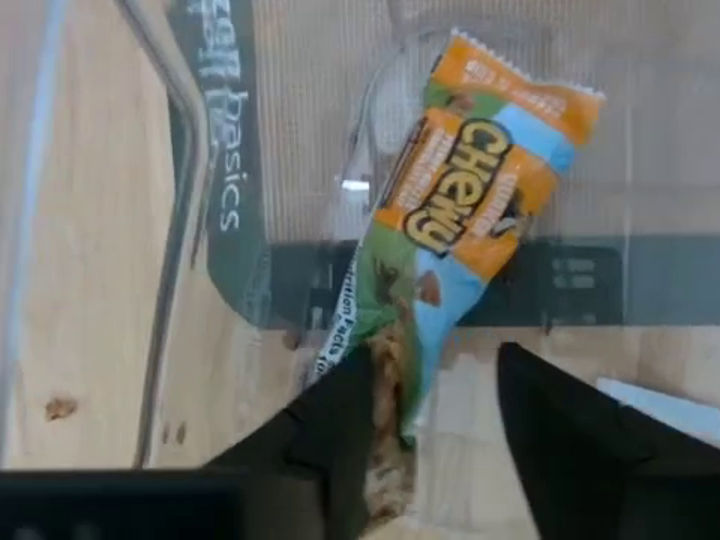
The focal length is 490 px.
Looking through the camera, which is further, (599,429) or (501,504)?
(501,504)

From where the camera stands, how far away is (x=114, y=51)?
0.455ft

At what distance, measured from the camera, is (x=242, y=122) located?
0.452 ft

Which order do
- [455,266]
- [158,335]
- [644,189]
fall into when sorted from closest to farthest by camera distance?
[455,266] → [644,189] → [158,335]

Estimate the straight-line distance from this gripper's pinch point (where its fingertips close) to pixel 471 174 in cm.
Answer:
4.3

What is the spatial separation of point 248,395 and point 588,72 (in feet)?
0.436

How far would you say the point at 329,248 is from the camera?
5.50 inches

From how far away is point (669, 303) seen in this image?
132mm

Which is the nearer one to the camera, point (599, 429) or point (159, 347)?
point (599, 429)

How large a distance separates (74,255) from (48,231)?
0.033 ft

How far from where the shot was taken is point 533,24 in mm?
126

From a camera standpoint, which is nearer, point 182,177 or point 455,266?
point 455,266

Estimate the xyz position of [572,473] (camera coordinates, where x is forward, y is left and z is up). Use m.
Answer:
(0.069, -0.031, -0.030)

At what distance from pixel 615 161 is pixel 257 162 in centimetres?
9.9

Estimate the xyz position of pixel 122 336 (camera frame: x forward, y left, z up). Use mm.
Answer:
(150, 72, -20)

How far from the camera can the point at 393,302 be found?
11.0 centimetres

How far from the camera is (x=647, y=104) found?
0.126 metres

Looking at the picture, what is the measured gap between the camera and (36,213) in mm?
147

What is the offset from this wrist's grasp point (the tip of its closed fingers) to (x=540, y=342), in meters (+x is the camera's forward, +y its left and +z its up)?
(0.028, -0.036, -0.001)

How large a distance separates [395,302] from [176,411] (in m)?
0.085

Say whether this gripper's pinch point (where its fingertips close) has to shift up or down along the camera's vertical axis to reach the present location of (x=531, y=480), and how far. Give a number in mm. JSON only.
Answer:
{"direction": "down", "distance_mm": 17}

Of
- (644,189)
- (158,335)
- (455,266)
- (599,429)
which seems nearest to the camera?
(599,429)

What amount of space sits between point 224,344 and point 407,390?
6.4 cm

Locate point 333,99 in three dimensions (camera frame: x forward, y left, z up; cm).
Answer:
(13.4, 0.7, 4.7)

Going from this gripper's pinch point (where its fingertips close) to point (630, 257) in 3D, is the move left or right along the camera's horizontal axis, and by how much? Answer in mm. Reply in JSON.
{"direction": "right", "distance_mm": 60}

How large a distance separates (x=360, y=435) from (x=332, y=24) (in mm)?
107

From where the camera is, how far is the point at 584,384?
0.262 feet
